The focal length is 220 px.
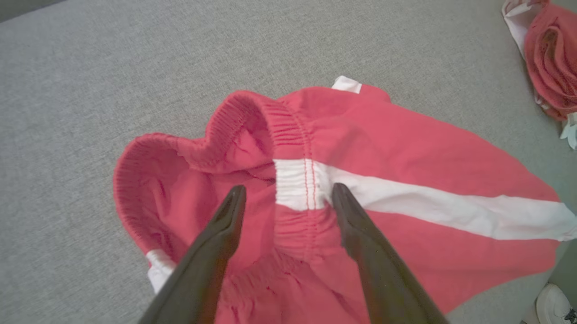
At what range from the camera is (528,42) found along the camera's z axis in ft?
0.754

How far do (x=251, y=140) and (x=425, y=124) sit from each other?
104mm

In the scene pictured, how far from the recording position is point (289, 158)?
0.093 meters

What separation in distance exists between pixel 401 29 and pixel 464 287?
22.2 centimetres

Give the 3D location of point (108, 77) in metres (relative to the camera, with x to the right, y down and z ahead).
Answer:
(-0.122, -0.064, 0.145)

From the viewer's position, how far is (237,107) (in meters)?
0.111

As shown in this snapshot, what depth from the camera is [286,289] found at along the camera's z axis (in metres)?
0.114

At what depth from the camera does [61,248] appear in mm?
120

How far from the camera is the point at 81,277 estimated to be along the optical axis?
0.120 metres

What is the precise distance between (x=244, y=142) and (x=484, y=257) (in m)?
0.156

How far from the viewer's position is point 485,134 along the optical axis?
0.207 metres

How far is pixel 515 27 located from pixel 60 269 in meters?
0.489

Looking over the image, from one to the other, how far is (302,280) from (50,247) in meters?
0.146

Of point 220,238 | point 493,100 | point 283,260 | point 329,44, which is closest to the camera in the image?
point 220,238

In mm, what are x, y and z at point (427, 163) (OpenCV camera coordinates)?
(82, -5, 130)

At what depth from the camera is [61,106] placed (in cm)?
13.5

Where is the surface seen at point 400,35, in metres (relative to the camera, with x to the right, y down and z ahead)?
(0.105, -0.128, 0.202)

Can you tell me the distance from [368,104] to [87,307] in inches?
7.92

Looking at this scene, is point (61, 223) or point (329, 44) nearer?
point (61, 223)

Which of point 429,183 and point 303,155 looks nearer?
point 303,155

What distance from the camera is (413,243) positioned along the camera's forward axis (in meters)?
0.118

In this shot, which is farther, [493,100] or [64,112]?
[493,100]

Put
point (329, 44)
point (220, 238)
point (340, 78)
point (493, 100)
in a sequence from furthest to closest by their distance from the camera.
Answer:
point (493, 100)
point (329, 44)
point (340, 78)
point (220, 238)
